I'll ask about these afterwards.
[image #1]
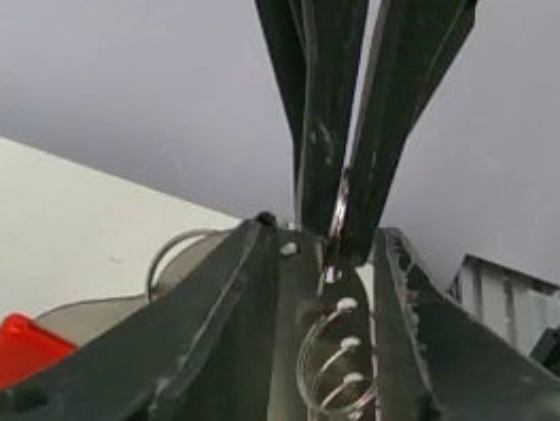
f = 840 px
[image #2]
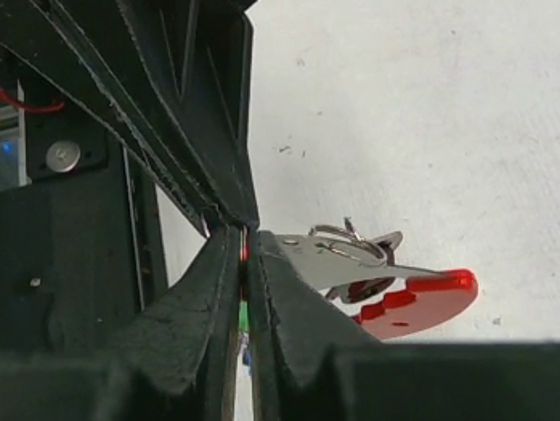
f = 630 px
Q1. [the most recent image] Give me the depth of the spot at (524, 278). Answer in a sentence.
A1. The spot at (524, 278) has a depth from the camera of 44.8 cm.

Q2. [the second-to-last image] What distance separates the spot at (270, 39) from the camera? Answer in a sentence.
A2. From where the picture was taken, the spot at (270, 39) is about 19.3 cm away.

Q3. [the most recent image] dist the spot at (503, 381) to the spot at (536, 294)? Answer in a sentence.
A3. The distance of the spot at (503, 381) from the spot at (536, 294) is about 44.4 cm.

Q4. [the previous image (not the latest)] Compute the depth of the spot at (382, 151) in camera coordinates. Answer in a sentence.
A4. The camera sees the spot at (382, 151) at a depth of 15.8 cm.

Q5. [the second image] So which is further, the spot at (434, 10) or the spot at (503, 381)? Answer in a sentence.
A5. For the spot at (434, 10) versus the spot at (503, 381), the deeper object is the spot at (434, 10).

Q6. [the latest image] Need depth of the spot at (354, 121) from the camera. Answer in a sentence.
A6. The range from the camera to the spot at (354, 121) is 50.7 cm.

